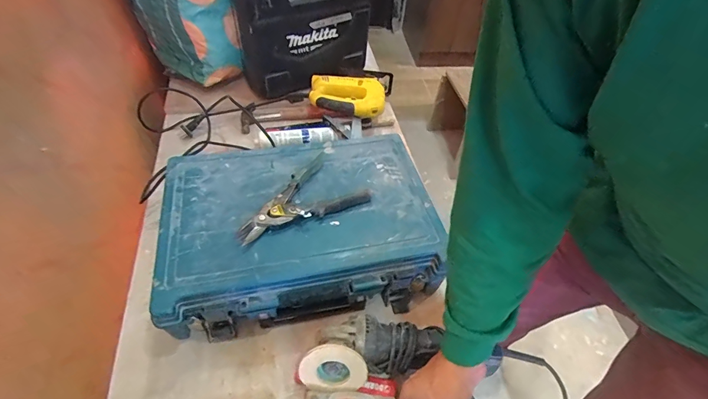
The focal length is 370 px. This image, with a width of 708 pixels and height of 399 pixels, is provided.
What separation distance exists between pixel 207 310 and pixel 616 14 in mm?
574

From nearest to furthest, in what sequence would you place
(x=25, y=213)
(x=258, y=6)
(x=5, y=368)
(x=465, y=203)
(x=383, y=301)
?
(x=465, y=203), (x=5, y=368), (x=25, y=213), (x=383, y=301), (x=258, y=6)

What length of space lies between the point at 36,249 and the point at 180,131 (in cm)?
48.4

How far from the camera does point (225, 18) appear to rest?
970 millimetres

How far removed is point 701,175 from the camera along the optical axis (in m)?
0.225

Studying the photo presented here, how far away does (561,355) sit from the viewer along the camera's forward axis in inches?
47.86

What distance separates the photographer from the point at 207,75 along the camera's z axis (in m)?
1.032

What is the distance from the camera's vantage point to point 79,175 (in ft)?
2.195

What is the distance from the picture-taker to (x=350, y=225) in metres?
0.645

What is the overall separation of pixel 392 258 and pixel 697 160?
43.3cm

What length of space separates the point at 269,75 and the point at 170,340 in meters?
0.664

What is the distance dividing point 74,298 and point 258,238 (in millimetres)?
302

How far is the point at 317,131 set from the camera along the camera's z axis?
0.910 meters

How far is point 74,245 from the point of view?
60.2cm

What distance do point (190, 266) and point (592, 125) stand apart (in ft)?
1.790

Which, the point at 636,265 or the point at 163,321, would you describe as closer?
the point at 636,265

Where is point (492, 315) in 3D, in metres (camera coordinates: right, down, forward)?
(0.157, 0.131, 0.423)

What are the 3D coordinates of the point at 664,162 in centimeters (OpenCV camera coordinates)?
(19.9, -2.4, 24.0)

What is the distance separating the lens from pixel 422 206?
67.9 centimetres

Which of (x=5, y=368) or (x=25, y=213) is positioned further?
(x=25, y=213)

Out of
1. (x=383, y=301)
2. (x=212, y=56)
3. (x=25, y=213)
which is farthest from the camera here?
(x=212, y=56)

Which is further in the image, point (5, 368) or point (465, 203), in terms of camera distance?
point (5, 368)

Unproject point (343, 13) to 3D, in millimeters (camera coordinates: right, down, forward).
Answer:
(-27, -479, 966)
